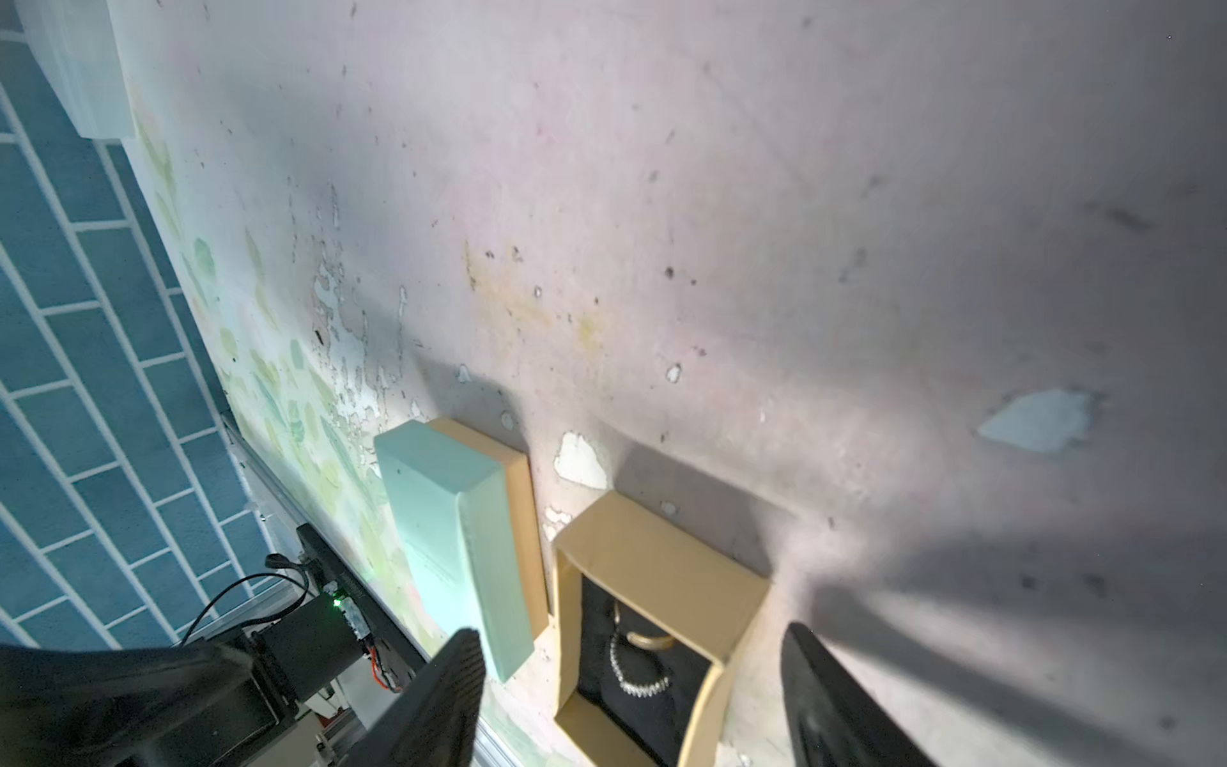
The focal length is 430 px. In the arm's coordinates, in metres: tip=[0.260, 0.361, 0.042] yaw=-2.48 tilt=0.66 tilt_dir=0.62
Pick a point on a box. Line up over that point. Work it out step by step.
Box: pixel (663, 558)
Where the gripper would land: (688, 560)
Error right in the image ≈ -0.001 m
Error up in the image ≈ 0.008 m
Image right, in the arm's axes = (cos(yaw), sin(yaw)) = (cos(-2.48), sin(-2.48)) = (-0.789, -0.614)
Image up, in the arm's axes = (-sin(yaw), cos(yaw)) = (0.614, -0.789)
Move = error right · image right + error up · image up = -0.001 · (-0.789, -0.614) + 0.008 · (0.614, -0.789) = (0.006, -0.006) m
New position = tip + move = (0.260, 0.361) + (0.006, -0.006) = (0.266, 0.355) m
Distance to move = √(0.006² + (-0.006)²) = 0.008 m
Lined up to begin with (within 0.02 m)? 0.008 < 0.02, so yes
